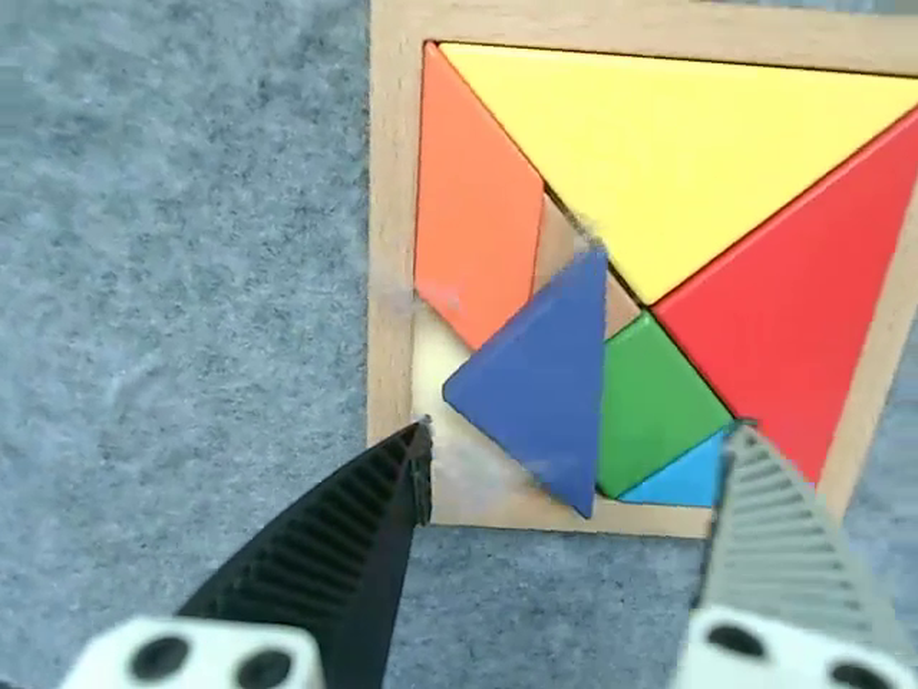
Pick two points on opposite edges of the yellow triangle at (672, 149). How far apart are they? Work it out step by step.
Real size ≈ 4.6 cm
Opposite edges: (661, 296), (679, 61)
Size in the image = √((679 − 661)² + (296 − 61)²) = 236 px
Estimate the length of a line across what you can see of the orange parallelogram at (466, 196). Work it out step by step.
Real size ≈ 2.6 cm
Opposite edges: (419, 194), (548, 200)
Size in the image = √((548 − 419)² + (200 − 194)²) = 129 px
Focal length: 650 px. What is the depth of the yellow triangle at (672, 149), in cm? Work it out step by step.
Distance = focal length × real size / size in the image = 650 × 4.6 / 236 = 12.7 cm
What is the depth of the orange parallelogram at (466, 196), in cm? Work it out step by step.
Distance = focal length × real size / size in the image = 650 × 2.6 / 129 = 13.1 cm
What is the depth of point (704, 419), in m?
0.151
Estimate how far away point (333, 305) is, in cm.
14.9
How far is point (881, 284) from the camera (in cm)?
14.1
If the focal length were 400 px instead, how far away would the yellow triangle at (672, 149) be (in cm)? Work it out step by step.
Distance = focal length × real size / size in the image = 400 × 4.6 / 236 = 7.8 cm
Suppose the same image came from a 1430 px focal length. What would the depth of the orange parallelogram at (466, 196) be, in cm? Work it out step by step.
Distance = focal length × real size / size in the image = 1430 × 2.6 / 129 = 28.8 cm
